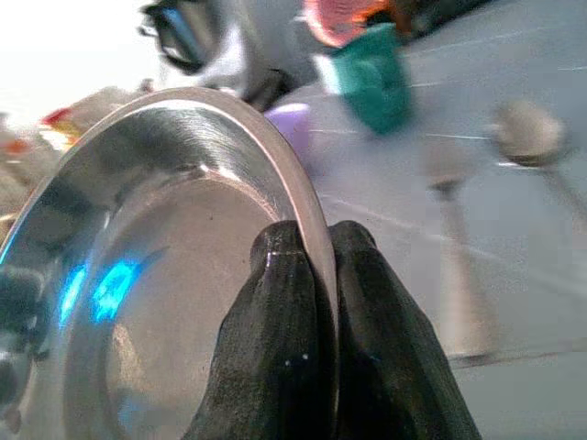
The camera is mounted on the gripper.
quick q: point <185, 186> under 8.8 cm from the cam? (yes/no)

No

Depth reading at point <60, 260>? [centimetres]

17.0

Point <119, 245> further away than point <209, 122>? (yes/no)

Yes

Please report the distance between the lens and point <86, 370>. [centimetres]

16.2

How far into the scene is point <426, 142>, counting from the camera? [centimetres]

32.6

